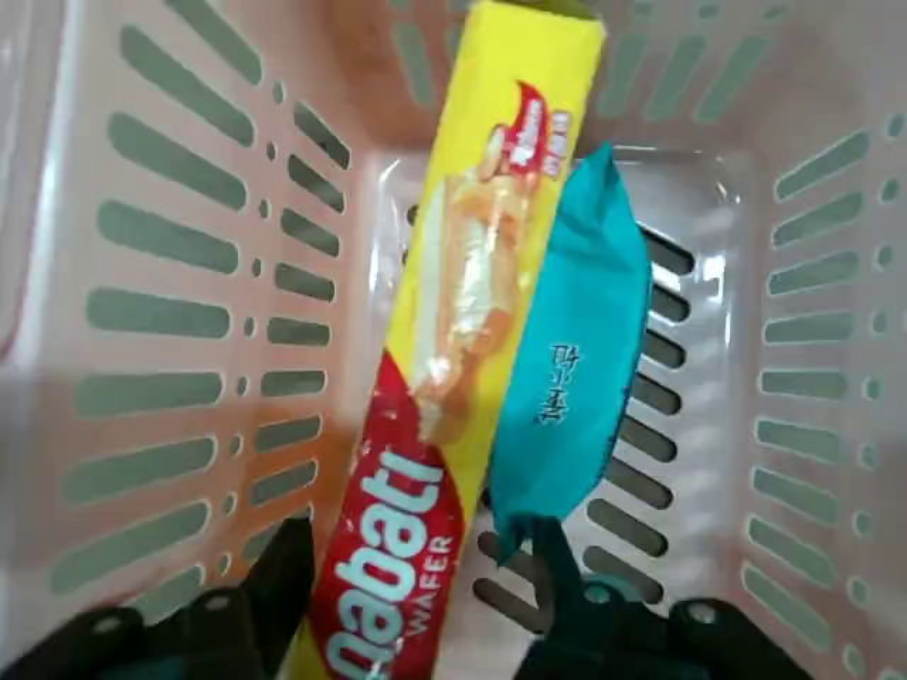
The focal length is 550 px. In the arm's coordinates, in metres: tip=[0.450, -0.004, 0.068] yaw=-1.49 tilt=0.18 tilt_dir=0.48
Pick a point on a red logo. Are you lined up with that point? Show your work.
Red logo: at (411, 496)
Going straight down, the gripper lands at: (425, 534)
Offset right in the picture ≈ 0.003 m
Offset up in the picture ≈ 0.020 m
Picture right, in the arm's axes = (cos(yaw), sin(yaw)) = (cos(-1.49), sin(-1.49)) = (0.081, -0.997)
Picture up, in the arm's axes = (-sin(yaw), cos(yaw)) = (0.997, 0.081)
Move = offset right × picture right + offset up × picture up = 0.003 × (0.081, -0.997) + 0.020 × (0.997, 0.081) = (0.020, -0.001) m
Target = tip + move = (0.450, -0.004) + (0.020, -0.001) = (0.470, -0.005) m
Length of the move = √(0.020² + (-0.001)²) = 0.02002 m
Lined up (within 0.02 m)? 0.02002 ≥ 0.02, so no
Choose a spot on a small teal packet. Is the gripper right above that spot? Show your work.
Small teal packet: at (574, 342)
Going straight down, the gripper lands at: (425, 534)
Offset right in the picture ≈ 0.045 m
Offset up in the picture ≈ 0.055 m
Picture right, in the arm's axes = (cos(yaw), sin(yaw)) = (cos(-1.49), sin(-1.49)) = (0.081, -0.997)
Picture up, in the arm's axes = (-sin(yaw), cos(yaw)) = (0.997, 0.081)
Move = offset right × picture right + offset up × picture up = 0.045 × (0.081, -0.997) + 0.055 × (0.997, 0.081) = (0.058, -0.040) m
Target = tip + move = (0.450, -0.004) + (0.058, -0.040) = (0.508, -0.044) m
Length of the move = √(0.058² + (-0.040)²) = 0.070 m
Lined up (within 0.02 m)? 0.070 ≥ 0.02, so no
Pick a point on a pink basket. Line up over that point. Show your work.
Pink basket: at (186, 284)
Going straight down, the gripper lands at: (425, 534)
Offset right in the picture ≈ -0.048 m
Offset up in the picture ≈ 0.066 m
Picture right, in the arm's axes = (cos(yaw), sin(yaw)) = (cos(-1.49), sin(-1.49)) = (0.081, -0.997)
Picture up, in the arm's axes = (-sin(yaw), cos(yaw)) = (0.997, 0.081)
Move = offset right × picture right + offset up × picture up = -0.048 × (0.081, -0.997) + 0.066 × (0.997, 0.081) = (0.062, 0.053) m
Target = tip + move = (0.450, -0.004) + (0.062, 0.053) = (0.512, 0.049) m
Length of the move = √(0.062² + 0.053²) = 0.082 m
Already lined up (within 0.02 m)? 0.082 ≥ 0.02, so no
